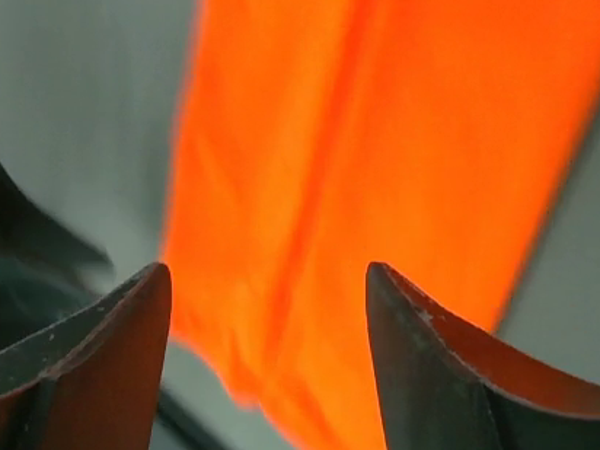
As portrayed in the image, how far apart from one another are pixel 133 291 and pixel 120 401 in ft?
0.076

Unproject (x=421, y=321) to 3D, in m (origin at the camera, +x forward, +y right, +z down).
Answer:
(0.104, 0.022, 0.017)

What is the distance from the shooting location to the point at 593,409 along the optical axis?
0.204 feet

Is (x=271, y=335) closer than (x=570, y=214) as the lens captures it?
No

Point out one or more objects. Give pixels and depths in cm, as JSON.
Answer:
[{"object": "orange t-shirt", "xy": [398, 105], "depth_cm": 26.7}]

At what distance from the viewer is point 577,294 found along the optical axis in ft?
0.810

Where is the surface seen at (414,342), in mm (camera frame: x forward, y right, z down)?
(101, 20, 20)

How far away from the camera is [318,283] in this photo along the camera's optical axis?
326mm

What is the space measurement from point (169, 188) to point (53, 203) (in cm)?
18.2

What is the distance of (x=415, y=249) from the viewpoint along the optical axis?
0.284 meters

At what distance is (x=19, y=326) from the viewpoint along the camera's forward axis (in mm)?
336

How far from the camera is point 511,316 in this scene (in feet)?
0.880

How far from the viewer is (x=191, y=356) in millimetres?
441

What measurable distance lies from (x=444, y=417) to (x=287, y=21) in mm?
250

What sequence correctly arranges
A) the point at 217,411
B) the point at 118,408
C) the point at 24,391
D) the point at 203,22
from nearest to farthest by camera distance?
the point at 24,391
the point at 118,408
the point at 203,22
the point at 217,411

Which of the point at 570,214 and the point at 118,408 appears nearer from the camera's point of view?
the point at 118,408

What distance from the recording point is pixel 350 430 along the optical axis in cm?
33.9

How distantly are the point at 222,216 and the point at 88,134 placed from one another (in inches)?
6.64
